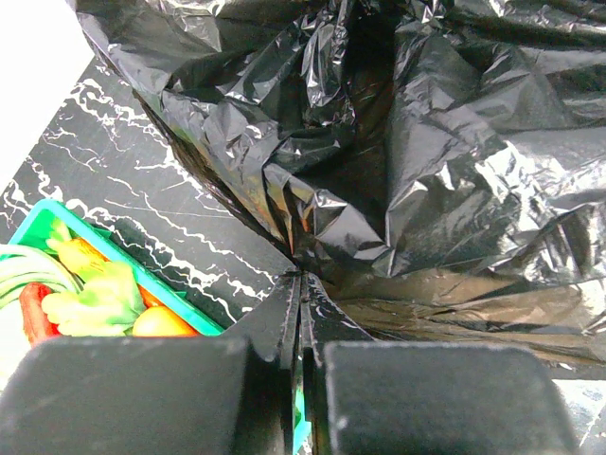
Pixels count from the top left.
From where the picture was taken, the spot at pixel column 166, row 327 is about 339 millimeters away.
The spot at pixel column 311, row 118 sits 123 millimeters from the camera.
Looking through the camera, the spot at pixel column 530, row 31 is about 113 millimeters away.
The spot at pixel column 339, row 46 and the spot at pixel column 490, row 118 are 69 millimeters apart.
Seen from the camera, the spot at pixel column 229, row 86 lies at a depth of 124 millimeters.
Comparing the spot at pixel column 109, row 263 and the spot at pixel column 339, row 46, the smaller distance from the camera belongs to the spot at pixel column 339, row 46.
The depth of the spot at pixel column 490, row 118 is 77 millimeters.
